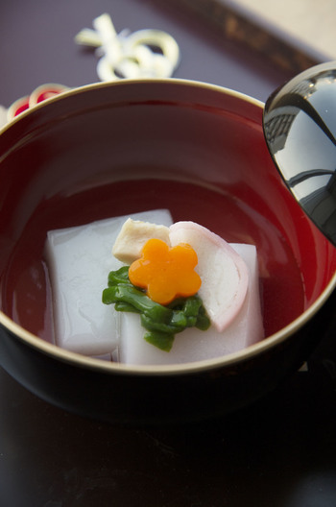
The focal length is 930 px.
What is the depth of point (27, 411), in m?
0.317
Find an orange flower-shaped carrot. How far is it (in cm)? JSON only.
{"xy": [165, 271], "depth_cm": 31.3}
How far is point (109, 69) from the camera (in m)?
0.429
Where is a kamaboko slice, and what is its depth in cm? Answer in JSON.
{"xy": [215, 272], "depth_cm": 32.4}
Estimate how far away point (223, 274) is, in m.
0.323
